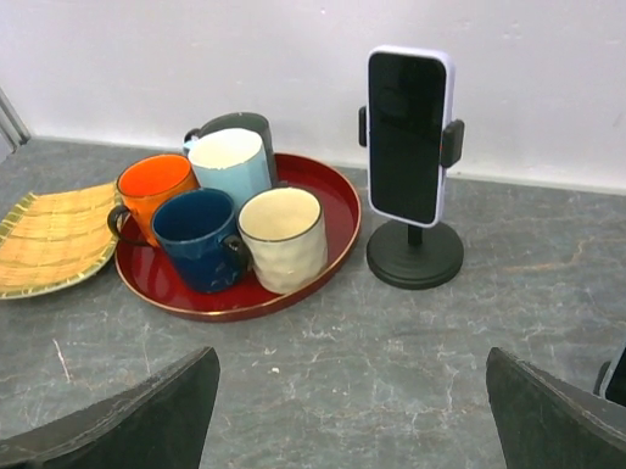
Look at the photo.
Query: Suppose two copies of the phone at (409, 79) slid sideways at the same speed in opposite directions. Which way, left or right, is the one that exits the photo last going?
Result: Left.
Query: If the wrist turned the camera toward the phone, would it be turning left or right?
Result: Right.
